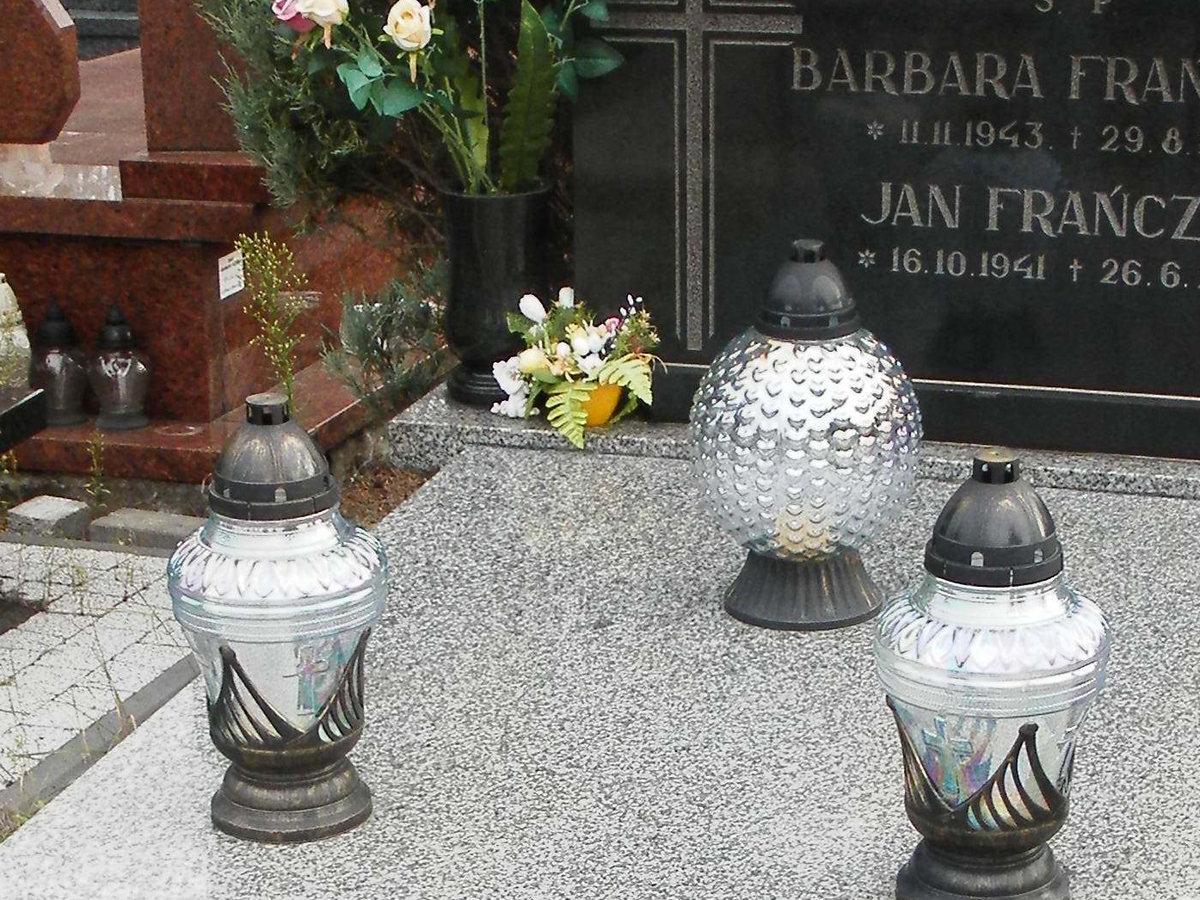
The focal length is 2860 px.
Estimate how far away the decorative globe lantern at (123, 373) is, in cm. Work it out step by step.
Opposite edges: (114, 301), (113, 428)
Real span ≈ 19.0 cm
Span in the image = √((114 - 113)² + (428 - 301)²) = 127 px
Depth = focal length · real span / span in the image = 2860 · 19.0 / 127 = 427.9 cm
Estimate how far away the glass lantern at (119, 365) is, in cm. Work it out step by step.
Opposite edges: (113, 301), (113, 428)
Real span ≈ 19.1 cm
Span in the image = 428 - 301 = 127 px
Depth = focal length · real span / span in the image = 2860 · 19.1 / 127 = 430.1 cm
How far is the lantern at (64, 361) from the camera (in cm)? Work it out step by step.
Opposite edges: (47, 303), (82, 419)
Real span ≈ 18.2 cm
Span in the image = √((82 - 47)² + (419 - 303)²) = 121 px
Depth = focal length · real span / span in the image = 2860 · 18.2 / 121 = 430.2 cm
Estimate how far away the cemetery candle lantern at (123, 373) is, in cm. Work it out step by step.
Opposite edges: (115, 302), (119, 428)
Real span ≈ 19.0 cm
Span in the image = √((119 - 115)² + (428 - 302)²) = 126 px
Depth = focal length · real span / span in the image = 2860 · 19.0 / 126 = 431.3 cm
